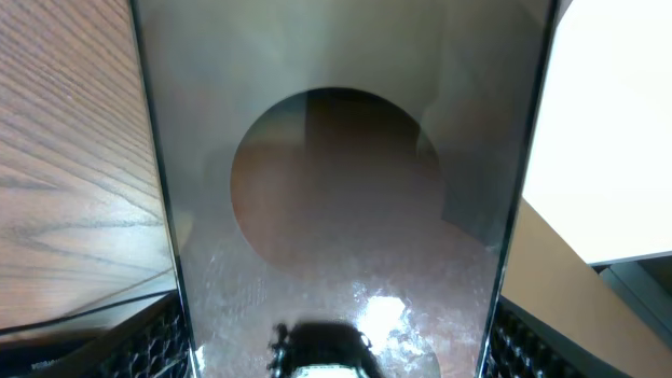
Q1. Work out how far the surface at [487, 86] is from the camera's viewpoint.
Options: 5 cm | 7 cm
A1. 7 cm

Q2. Where along the depth axis is the surface at [391, 15], counting from the camera?
Options: 6 cm | 3 cm
A2. 6 cm

Q3. Does the camera see the surface at [599, 78] at a greater distance than the surface at [510, 31]?
Options: Yes | No
A3. Yes

Q4. How far into the scene is the surface at [274, 219], counting from the camera?
Options: 8 cm | 17 cm | 4 cm | 37 cm
A4. 8 cm

Q5. What's the distance from my viewpoint to the surface at [115, 93]?
Options: 11 cm | 18 cm | 32 cm | 54 cm
A5. 18 cm

Q6. Let me check the distance from the surface at [458, 180] to the surface at [510, 31].
Options: 6 cm | 3 cm
A6. 3 cm

Q7. How far is the surface at [458, 180] from me, looking through this camera?
Options: 8 cm | 2 cm | 17 cm | 3 cm
A7. 8 cm

Q8. Estimate how far the surface at [487, 86] lies from the surface at [115, 93] in the physical scene.
Options: 19 cm | 29 cm
A8. 19 cm

